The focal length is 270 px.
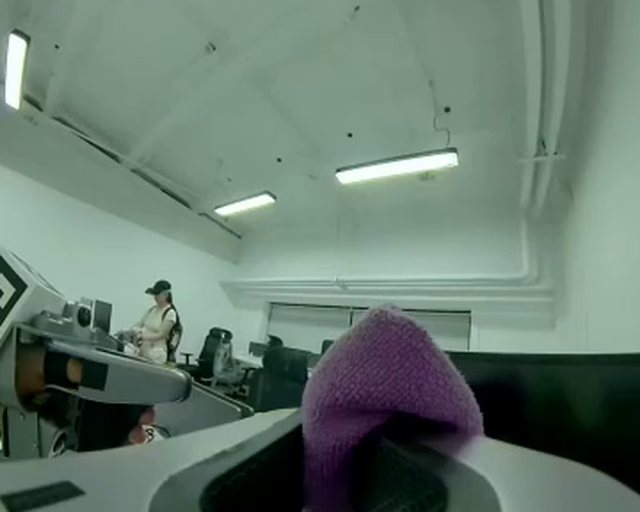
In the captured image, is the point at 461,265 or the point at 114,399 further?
the point at 461,265

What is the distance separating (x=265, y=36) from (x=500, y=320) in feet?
12.443

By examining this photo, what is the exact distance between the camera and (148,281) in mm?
4034

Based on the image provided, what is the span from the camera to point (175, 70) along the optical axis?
7.584 ft

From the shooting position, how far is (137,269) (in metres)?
3.919

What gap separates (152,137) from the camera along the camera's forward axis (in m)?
3.132

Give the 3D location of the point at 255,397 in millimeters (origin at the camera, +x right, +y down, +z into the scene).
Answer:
(-398, 843, 1468)

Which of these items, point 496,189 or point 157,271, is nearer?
point 496,189

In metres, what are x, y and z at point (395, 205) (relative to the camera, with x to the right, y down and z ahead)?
(1.122, -0.769, 3.928)

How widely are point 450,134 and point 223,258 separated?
4624 mm

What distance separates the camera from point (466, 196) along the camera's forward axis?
3273 millimetres

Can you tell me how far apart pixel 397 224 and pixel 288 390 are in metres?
3.017

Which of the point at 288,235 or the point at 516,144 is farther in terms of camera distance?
the point at 288,235

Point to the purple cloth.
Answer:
[374,402]

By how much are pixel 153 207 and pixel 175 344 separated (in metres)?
2.798

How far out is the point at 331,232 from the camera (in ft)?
14.622

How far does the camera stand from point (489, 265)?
9.708 feet

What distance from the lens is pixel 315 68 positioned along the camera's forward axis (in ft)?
7.298
